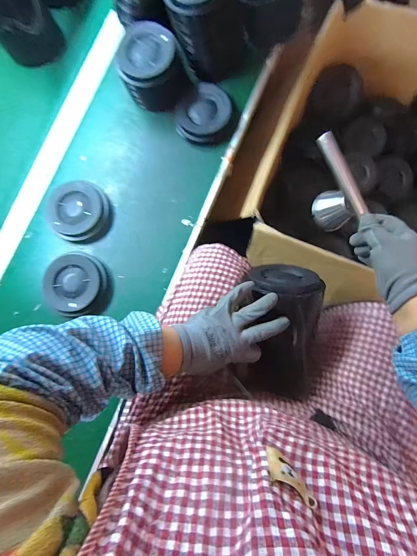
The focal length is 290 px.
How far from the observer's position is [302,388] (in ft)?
1.49

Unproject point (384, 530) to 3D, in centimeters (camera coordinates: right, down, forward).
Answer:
(13.0, 18.7, 20.4)

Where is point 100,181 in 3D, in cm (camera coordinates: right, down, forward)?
(-22.0, -19.5, 60.4)

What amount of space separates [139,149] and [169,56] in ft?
0.56

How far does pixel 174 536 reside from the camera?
19.3 cm

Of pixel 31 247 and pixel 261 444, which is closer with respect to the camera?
pixel 261 444

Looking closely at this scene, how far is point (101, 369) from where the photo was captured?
29.8 cm

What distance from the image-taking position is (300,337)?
0.46m

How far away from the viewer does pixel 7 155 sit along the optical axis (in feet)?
2.21

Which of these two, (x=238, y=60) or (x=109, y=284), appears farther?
(x=238, y=60)

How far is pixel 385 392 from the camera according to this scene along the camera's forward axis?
41.0cm

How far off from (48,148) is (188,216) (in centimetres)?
33.8

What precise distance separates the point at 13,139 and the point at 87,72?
226mm

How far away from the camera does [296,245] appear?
584 mm

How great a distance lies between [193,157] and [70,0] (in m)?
0.47

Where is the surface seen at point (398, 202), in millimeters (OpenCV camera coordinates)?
(512, -202, 785)

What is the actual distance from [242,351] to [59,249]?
0.41m

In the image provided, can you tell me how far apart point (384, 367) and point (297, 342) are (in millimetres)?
126

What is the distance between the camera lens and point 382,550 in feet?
0.63

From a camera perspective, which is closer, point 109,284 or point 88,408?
point 88,408

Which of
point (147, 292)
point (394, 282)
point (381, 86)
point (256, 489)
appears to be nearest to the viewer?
point (256, 489)

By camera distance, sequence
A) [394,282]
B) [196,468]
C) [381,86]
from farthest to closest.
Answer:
[381,86]
[394,282]
[196,468]

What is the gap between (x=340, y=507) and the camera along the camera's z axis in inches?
8.60
